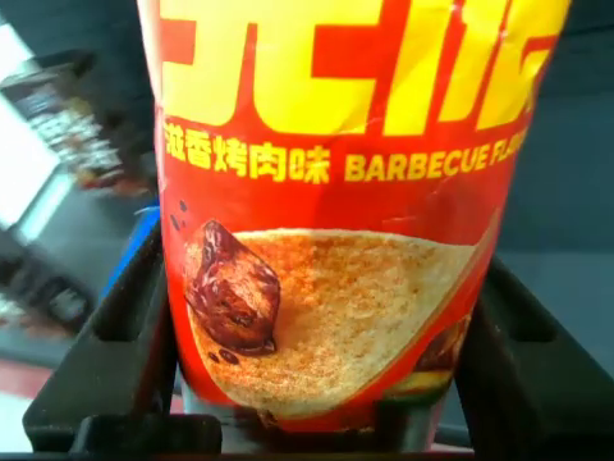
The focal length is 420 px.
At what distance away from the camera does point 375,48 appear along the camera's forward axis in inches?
2.11

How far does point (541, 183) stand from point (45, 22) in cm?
48.0

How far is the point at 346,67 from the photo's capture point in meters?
0.055

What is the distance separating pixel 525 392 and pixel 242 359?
0.168 ft

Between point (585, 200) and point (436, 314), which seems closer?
point (436, 314)

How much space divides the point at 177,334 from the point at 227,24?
0.202ft

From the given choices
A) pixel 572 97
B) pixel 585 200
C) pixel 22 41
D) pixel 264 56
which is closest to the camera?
pixel 264 56

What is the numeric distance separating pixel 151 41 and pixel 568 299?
288mm

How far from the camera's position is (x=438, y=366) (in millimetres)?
83

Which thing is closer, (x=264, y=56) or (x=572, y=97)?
(x=264, y=56)

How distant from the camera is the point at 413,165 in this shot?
2.42 inches

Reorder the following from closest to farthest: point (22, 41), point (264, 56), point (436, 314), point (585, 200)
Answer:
point (264, 56) < point (436, 314) < point (585, 200) < point (22, 41)

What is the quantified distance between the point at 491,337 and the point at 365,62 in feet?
0.207

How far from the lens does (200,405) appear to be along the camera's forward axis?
8.8cm

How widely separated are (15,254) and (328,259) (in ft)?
1.020

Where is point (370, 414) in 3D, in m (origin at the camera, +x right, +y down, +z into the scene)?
(0.012, 0.036, 0.082)

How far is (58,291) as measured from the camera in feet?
1.064

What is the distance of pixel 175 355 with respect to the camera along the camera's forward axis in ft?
0.318

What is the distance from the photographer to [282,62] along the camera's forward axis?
54mm

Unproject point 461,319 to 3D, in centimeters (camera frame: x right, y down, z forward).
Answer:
(2.9, 1.7, 8.2)

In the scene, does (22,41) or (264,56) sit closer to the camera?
(264,56)

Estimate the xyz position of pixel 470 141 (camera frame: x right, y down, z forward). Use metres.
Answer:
(0.024, -0.013, 0.063)

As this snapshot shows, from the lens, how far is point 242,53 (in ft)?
0.180
